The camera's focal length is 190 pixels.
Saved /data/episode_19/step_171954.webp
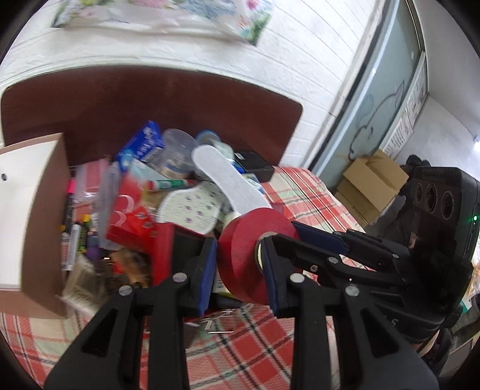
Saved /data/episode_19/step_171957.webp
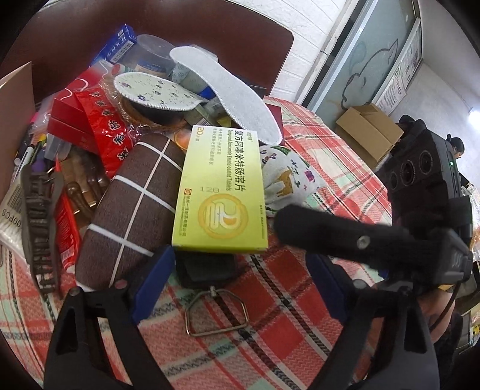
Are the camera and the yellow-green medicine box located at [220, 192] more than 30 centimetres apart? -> No
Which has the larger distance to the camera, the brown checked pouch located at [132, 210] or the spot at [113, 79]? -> The spot at [113, 79]
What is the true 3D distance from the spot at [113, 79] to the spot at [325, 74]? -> ~80.2 centimetres
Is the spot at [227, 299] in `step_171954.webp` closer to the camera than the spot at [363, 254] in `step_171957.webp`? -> No
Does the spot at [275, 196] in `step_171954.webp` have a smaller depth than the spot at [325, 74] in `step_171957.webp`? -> Yes
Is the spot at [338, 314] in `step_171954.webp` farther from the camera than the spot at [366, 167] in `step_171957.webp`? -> No
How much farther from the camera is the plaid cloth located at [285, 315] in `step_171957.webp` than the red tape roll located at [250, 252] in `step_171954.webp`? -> 2.4 centimetres
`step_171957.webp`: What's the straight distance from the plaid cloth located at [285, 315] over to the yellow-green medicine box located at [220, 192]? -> ~12.3 centimetres
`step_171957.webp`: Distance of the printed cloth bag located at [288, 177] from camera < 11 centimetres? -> No
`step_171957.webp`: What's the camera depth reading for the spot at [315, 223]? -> ~7.2 centimetres
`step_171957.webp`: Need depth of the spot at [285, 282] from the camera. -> ~16.0 centimetres
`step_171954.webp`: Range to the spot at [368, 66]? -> ~50.5 centimetres
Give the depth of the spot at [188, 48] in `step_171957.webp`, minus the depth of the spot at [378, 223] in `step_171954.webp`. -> -121.8 centimetres
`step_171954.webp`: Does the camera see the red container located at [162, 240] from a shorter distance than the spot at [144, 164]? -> Yes
